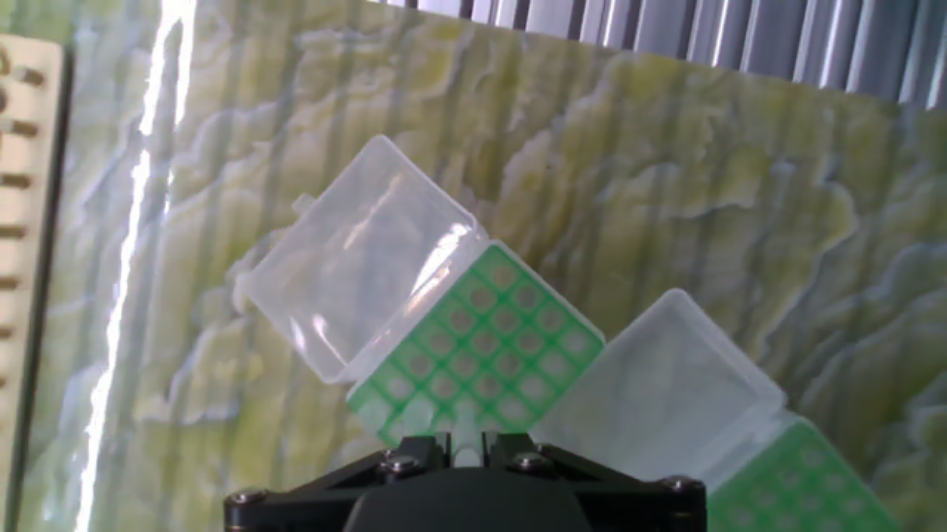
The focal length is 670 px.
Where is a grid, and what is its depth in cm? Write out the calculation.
Pixel: (497, 349)
Endpoints: (421, 322), (532, 424)
Span in pixels = sqrt((532 - 421)^2 + (424 - 322)^2) = 151 px
Physical span ≈ 8.2 cm
Depth = focal length * physical span / span in pixels = 670 * 8.2 / 151 = 36.4 cm
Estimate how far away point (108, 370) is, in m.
0.498
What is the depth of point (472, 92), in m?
0.483
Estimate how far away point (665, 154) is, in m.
0.485
